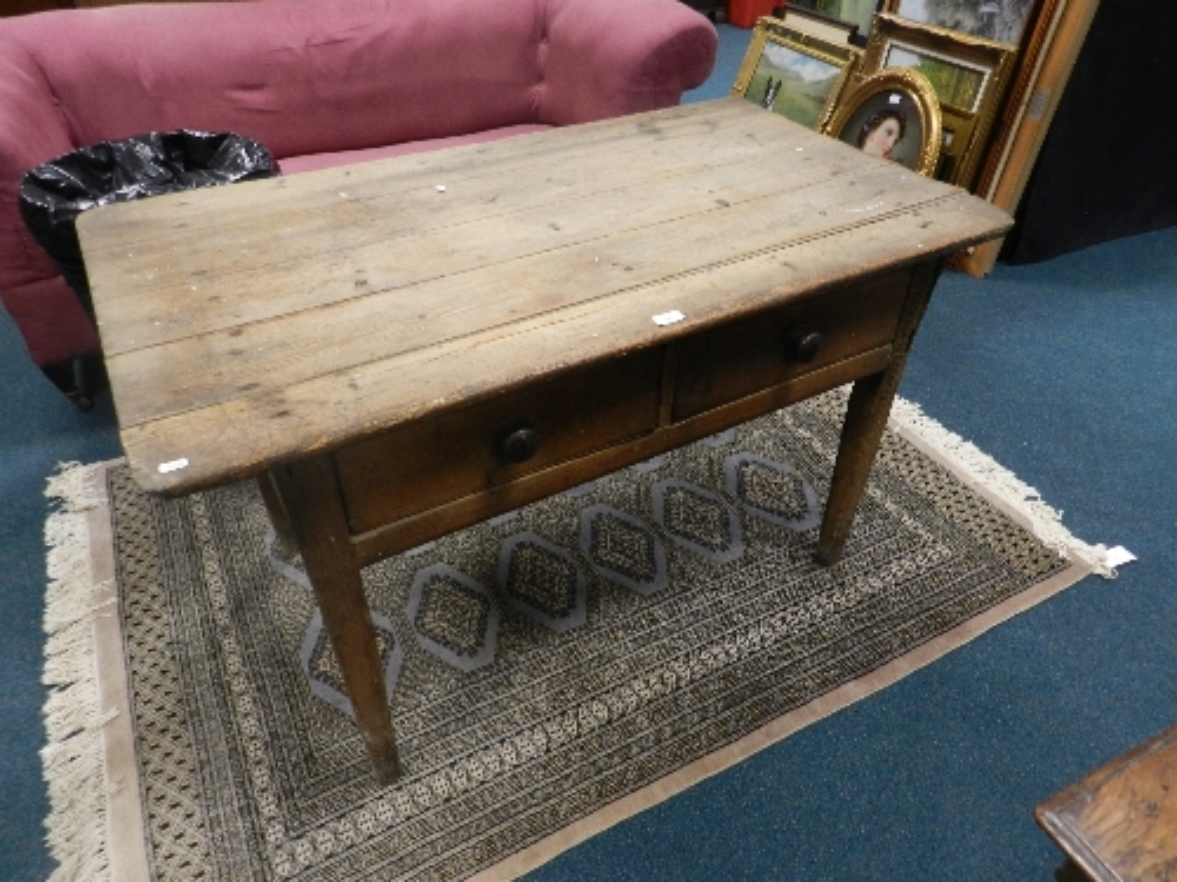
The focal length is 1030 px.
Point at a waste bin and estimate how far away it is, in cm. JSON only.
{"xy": [128, 184], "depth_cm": 207.6}
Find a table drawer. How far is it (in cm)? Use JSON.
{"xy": [497, 441], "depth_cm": 133.0}
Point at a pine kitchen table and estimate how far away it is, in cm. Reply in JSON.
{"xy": [509, 325], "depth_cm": 131.5}
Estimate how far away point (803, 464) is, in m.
2.22
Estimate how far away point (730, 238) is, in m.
1.48
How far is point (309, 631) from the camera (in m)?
1.84
